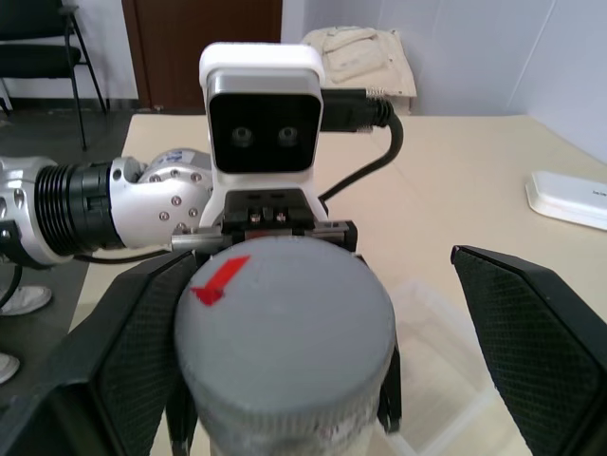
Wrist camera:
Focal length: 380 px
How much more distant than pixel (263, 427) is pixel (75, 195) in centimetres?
15 cm

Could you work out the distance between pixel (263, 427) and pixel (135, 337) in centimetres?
3 cm

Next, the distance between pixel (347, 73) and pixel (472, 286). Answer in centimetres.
109 cm

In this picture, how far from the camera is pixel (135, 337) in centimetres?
6 cm

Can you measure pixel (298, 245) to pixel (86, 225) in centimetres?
18 cm

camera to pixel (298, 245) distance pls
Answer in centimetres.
10 cm

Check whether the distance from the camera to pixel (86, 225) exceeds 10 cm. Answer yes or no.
yes

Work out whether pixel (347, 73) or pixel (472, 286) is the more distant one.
pixel (347, 73)

